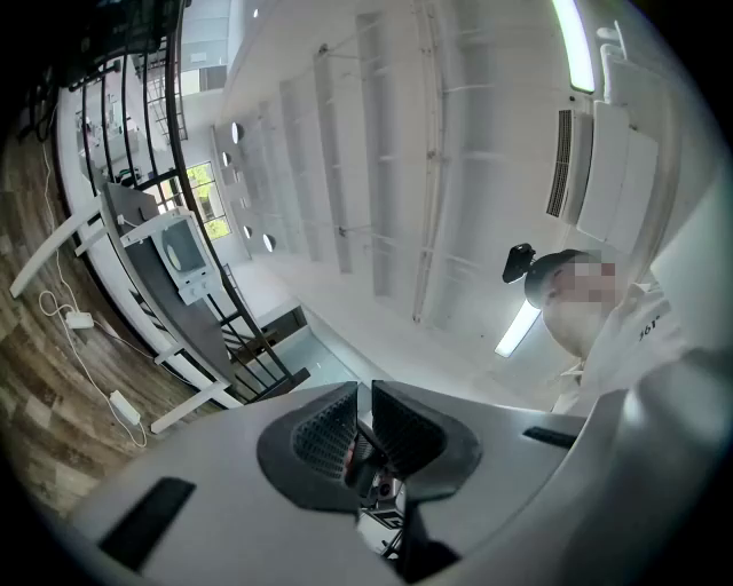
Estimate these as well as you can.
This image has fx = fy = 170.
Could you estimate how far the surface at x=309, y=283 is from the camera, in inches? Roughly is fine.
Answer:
202 inches
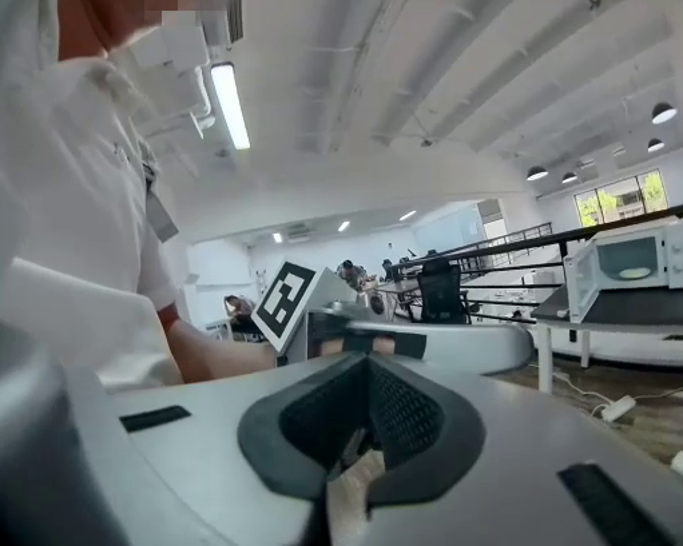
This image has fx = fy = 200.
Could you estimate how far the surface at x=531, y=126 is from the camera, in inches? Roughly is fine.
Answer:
120 inches
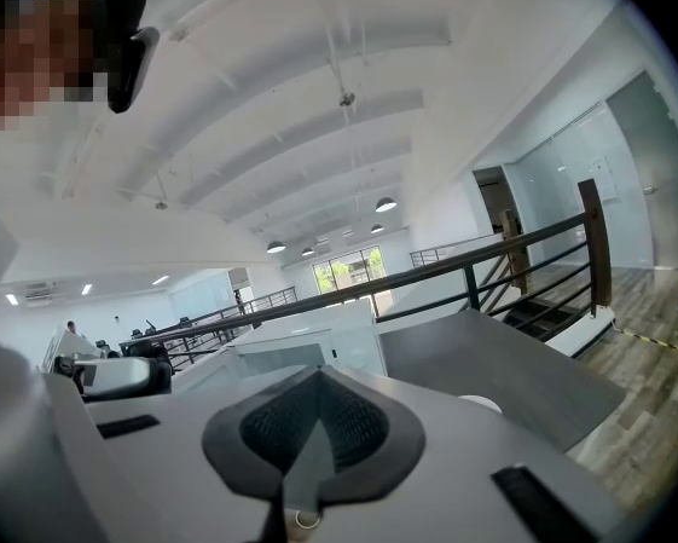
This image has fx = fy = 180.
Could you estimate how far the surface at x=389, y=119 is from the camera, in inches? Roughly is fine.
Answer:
123 inches
